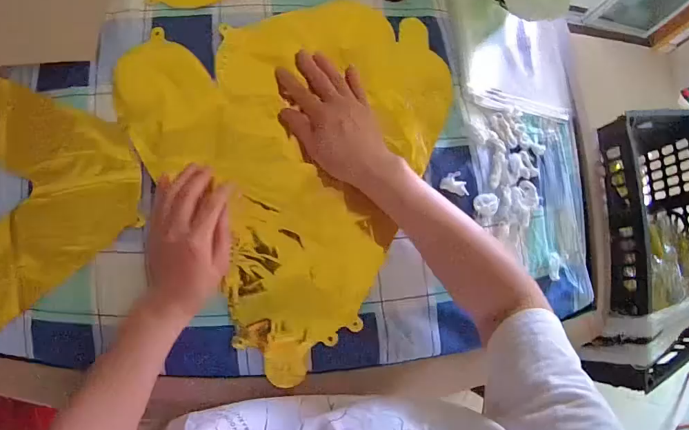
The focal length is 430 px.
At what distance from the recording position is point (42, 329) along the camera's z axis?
353 mm

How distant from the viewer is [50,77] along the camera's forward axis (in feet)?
1.240

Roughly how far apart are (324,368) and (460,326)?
0.165 meters

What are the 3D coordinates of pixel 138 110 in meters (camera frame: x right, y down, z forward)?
(-0.219, -0.110, 0.405)

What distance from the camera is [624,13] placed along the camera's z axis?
6.251ft

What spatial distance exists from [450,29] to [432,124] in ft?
0.464

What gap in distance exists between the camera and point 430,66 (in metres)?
0.499

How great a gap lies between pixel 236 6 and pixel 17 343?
469mm

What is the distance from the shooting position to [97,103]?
1.283 feet

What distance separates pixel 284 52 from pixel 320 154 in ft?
0.419

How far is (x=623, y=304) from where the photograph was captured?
0.618 m

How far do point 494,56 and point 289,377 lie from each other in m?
0.471

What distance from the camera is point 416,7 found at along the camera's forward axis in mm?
502

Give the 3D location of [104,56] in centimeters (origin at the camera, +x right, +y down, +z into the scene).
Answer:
(-26.5, -17.5, 39.5)

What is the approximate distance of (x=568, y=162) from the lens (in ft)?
1.848

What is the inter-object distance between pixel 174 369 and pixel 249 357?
7.7cm

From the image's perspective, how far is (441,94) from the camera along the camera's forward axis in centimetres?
50.0

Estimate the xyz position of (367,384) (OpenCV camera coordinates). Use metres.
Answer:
(0.032, 0.180, 0.428)
